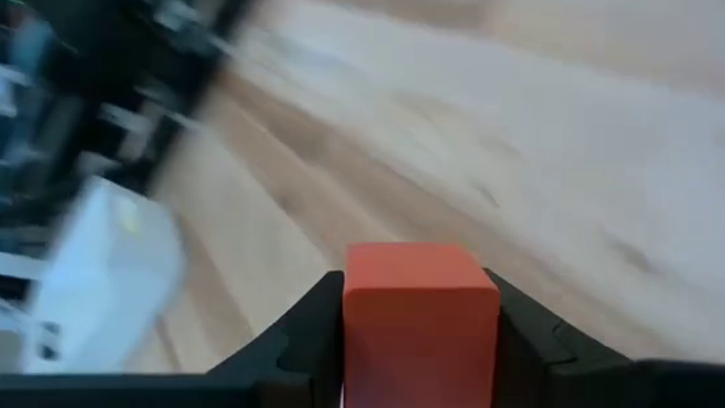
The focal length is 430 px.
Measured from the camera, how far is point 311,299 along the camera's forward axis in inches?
3.34

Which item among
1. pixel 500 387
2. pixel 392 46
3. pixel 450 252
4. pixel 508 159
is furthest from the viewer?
pixel 392 46

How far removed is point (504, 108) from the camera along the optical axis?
24.0cm

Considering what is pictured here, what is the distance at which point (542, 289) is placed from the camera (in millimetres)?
195

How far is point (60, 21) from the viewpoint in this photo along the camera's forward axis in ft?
1.465

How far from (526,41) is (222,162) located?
326mm

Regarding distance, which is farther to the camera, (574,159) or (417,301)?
(574,159)

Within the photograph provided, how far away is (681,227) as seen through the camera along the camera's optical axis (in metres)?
0.167

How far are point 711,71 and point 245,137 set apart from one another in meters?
0.370

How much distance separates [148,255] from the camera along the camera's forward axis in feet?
1.342

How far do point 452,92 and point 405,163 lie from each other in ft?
0.174

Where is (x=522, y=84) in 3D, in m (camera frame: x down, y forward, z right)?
(-0.066, 0.237, 0.089)

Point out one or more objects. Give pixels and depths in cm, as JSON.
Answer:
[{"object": "orange-red cube", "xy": [420, 329], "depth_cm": 7.7}]

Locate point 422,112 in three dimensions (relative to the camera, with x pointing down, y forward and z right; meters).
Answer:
(-0.060, 0.281, 0.040)

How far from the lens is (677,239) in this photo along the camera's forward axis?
6.56 inches

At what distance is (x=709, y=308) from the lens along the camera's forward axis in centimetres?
15.3

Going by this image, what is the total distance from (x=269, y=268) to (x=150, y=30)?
0.348 m

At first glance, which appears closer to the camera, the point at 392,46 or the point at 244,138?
the point at 392,46
